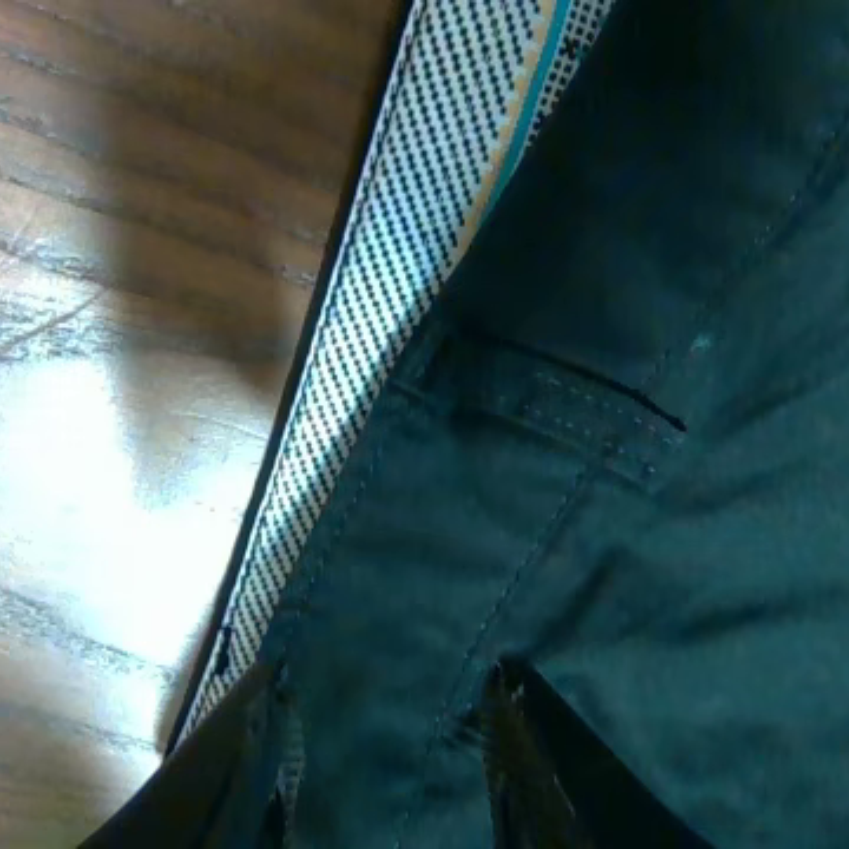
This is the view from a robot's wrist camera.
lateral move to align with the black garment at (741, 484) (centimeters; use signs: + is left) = -7
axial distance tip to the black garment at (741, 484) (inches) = 2
